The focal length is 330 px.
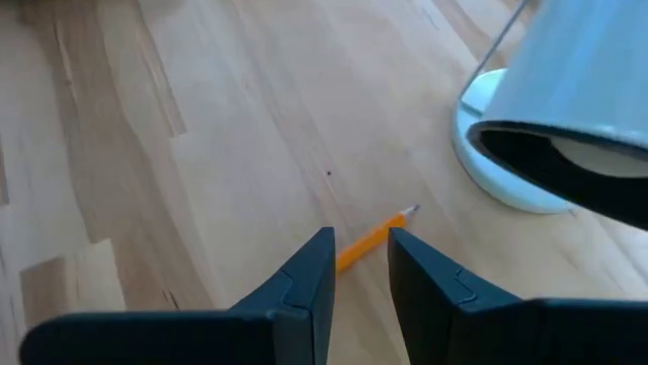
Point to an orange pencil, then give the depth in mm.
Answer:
[374, 240], 184 mm

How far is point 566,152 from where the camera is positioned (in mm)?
137

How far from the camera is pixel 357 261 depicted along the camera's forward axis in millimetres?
181

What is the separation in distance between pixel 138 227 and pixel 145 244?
0.036 ft

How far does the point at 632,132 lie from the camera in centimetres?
7.6

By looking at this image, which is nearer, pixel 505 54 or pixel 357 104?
pixel 357 104

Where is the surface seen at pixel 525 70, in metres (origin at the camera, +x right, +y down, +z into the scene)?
(0.065, -0.037, 0.108)

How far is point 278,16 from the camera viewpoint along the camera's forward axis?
24.3cm

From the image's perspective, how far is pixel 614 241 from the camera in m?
0.195

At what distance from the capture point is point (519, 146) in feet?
0.473

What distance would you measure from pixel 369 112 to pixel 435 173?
0.193 feet

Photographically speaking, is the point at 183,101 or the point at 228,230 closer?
the point at 228,230

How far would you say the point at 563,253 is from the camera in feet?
0.624

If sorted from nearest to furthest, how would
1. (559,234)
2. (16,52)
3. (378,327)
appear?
(378,327) → (559,234) → (16,52)

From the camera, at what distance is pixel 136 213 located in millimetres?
182

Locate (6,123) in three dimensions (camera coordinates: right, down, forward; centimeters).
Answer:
(-19.6, -3.6, 19.7)

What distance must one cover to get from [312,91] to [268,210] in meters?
0.086

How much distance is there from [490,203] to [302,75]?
147 mm
